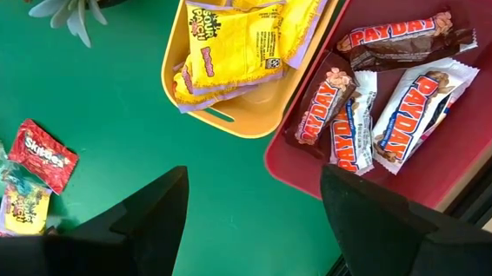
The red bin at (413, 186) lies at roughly 22.8 centimeters from the camera.
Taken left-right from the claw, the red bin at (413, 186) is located 14.3 centimeters to the right.
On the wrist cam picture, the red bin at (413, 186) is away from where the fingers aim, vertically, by 6.3 centimeters down.
